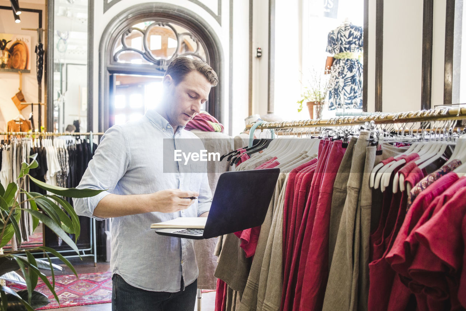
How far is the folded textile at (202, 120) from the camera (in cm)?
277.5
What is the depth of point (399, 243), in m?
0.859
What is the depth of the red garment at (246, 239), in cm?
152.1
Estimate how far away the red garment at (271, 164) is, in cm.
164.7
